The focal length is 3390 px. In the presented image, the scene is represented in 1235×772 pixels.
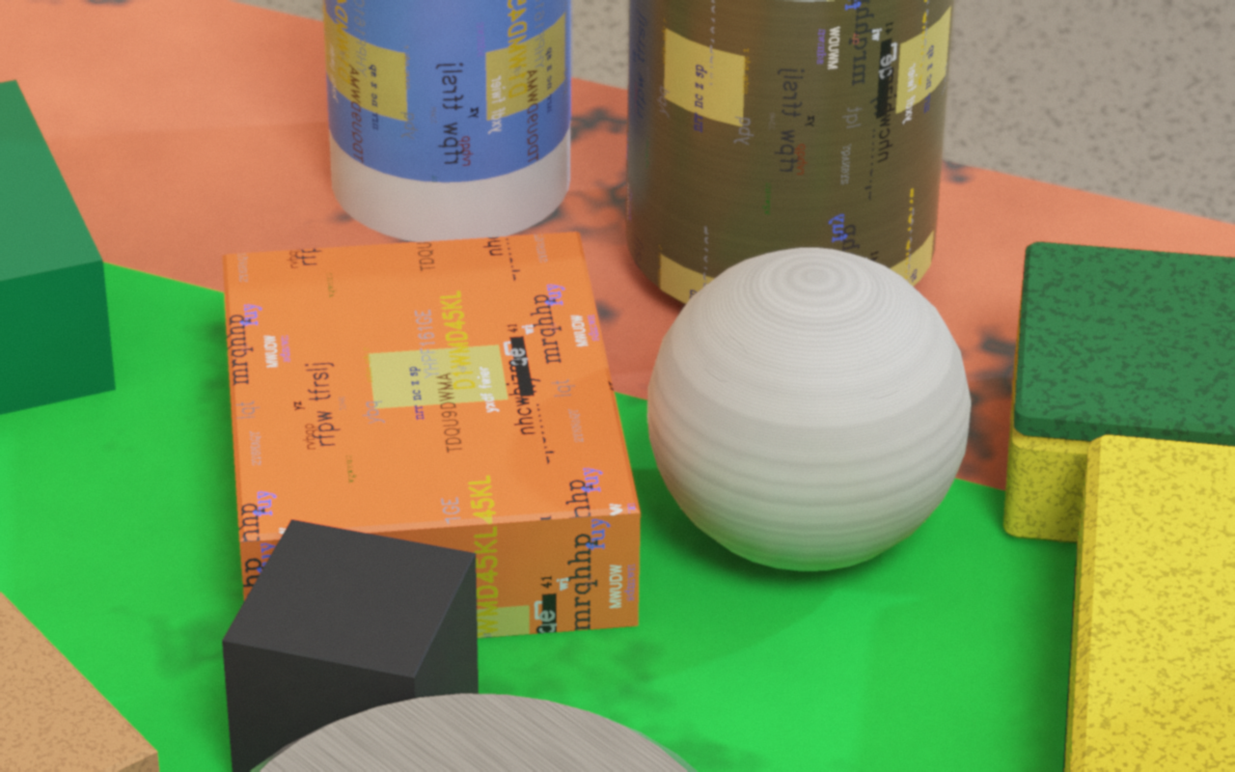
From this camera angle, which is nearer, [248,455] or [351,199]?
[248,455]

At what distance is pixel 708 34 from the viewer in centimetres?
62.6

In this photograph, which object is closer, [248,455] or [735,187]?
[248,455]

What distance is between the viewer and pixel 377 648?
53.8 centimetres

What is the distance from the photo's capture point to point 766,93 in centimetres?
62.9

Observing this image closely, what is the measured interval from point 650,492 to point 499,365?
3.9cm

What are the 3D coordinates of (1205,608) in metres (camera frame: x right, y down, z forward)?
(0.096, 0.036, 0.551)

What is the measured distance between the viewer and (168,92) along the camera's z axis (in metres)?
0.738

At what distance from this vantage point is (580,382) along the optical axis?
605mm

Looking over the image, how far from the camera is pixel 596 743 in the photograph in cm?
51.6

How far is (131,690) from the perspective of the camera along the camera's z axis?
578 mm

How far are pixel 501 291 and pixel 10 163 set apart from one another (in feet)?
0.338

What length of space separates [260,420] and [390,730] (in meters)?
0.094

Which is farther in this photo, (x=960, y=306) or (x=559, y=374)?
(x=960, y=306)

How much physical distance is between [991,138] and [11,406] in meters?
1.495

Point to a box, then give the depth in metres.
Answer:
[439,417], 0.596 metres

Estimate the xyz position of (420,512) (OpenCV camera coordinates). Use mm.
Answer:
(-33, 22, 575)

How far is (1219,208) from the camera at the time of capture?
202.6 cm
